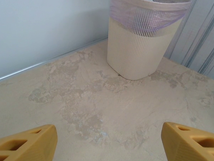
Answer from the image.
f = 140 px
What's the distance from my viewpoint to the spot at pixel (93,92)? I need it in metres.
0.503 metres
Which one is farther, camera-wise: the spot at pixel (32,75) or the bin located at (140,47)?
The spot at pixel (32,75)
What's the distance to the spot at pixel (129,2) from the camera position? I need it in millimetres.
394 millimetres
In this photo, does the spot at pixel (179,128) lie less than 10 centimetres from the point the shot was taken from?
Yes
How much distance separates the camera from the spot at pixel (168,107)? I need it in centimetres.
48.8 centimetres
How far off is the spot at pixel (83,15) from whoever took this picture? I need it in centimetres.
74.6 centimetres
